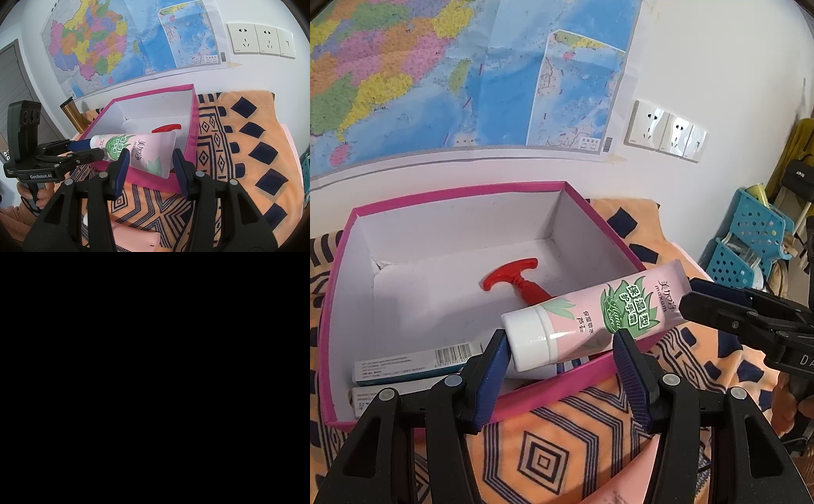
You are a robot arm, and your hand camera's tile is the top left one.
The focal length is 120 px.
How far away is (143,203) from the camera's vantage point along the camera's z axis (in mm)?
203

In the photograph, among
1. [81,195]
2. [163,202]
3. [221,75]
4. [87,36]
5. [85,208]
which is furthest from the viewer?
[87,36]

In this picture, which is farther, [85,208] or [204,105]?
[204,105]

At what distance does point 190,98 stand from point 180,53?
0.430 ft

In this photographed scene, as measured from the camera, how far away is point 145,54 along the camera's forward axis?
32.6cm

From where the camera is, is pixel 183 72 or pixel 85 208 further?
pixel 183 72

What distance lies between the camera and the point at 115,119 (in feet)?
1.41

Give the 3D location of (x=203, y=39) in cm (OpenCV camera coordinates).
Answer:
(13.7, -21.6, 23.3)

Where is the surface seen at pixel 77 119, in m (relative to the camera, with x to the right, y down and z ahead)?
(-0.380, -0.010, 0.537)

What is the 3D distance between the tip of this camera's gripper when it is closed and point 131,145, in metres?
0.03

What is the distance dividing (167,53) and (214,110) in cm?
21.8

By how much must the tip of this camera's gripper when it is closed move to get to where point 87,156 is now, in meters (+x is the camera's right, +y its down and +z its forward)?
(-0.083, 0.008, 0.005)

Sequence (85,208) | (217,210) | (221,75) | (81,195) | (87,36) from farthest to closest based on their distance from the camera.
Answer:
(87,36) > (221,75) > (85,208) > (217,210) > (81,195)

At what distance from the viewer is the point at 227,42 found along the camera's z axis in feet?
0.68

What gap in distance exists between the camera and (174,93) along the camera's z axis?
32.2 centimetres

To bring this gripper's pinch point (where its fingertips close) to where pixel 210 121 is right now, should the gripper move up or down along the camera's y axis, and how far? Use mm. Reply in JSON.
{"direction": "up", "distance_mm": 39}

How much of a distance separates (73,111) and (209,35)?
2.104 ft

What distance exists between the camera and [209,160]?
22.6cm

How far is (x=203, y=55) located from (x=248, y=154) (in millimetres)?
273

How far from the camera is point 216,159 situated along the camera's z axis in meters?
0.22

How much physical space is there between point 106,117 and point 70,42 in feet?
1.43

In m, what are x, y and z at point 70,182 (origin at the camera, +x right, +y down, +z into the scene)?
(-0.055, 0.042, 0.060)

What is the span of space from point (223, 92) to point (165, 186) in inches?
11.30

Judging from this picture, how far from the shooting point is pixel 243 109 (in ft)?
0.85

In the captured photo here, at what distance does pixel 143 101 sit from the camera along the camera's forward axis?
14.96 inches

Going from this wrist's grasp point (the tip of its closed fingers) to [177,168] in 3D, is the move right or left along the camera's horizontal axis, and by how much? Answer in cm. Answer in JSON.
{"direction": "right", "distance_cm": 2.2}
